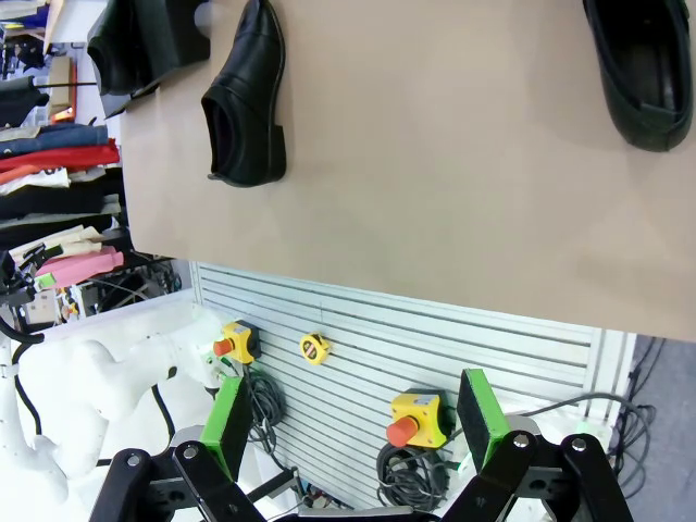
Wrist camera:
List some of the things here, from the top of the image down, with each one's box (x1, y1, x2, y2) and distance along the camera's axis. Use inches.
1. black leather shoe: [202, 0, 286, 187]; 18.0 in
2. black leather shoe: [87, 0, 152, 96]; 21.4 in
3. blue denim garment: [0, 123, 109, 158]; 53.9 in
4. red garment: [0, 139, 120, 172]; 56.9 in
5. black garment: [0, 184, 104, 220]; 57.8 in
6. pink garment: [37, 247, 124, 288]; 58.8 in
7. yellow tape measure: [300, 333, 330, 365]; 29.6 in

